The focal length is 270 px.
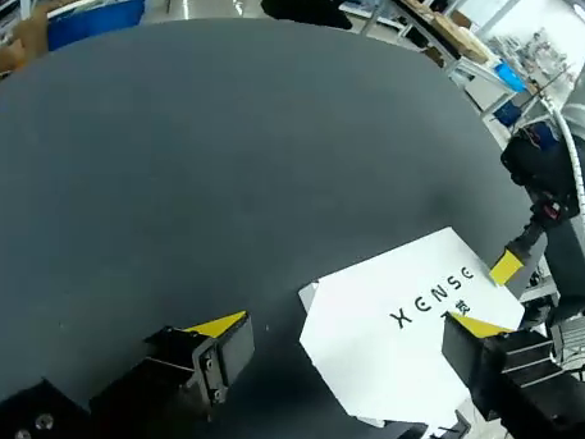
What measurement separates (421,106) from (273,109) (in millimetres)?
338

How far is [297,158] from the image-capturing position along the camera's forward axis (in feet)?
1.03

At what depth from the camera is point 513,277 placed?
35.7 centimetres

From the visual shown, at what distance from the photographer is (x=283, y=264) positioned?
254 millimetres

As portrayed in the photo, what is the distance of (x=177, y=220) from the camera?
23.9 centimetres

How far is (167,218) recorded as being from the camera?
0.24 meters

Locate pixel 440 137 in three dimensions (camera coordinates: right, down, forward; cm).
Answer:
(28.4, -16.5, 45.4)

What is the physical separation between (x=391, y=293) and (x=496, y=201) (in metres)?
0.40

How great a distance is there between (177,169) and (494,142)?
75.7 cm

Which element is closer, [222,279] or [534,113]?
[222,279]

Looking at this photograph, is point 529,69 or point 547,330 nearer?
point 547,330

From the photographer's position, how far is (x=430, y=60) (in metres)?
0.67

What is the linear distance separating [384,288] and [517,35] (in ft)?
17.07

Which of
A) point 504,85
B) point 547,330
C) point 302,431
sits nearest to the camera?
point 302,431

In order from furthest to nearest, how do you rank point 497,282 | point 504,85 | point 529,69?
1. point 529,69
2. point 504,85
3. point 497,282

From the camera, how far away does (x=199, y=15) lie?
5.454ft

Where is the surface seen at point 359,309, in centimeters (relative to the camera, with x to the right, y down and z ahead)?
(5.2, 7.4, 20.7)

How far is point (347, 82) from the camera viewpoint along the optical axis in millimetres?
425

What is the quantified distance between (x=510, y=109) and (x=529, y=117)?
1.506 feet

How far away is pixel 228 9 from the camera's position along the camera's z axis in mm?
1836

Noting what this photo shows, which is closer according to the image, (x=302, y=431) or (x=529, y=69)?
(x=302, y=431)

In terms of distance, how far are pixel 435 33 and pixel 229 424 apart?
65.99 inches

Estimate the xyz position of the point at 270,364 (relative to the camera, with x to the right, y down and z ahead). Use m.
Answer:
(-0.024, 0.123, 0.209)
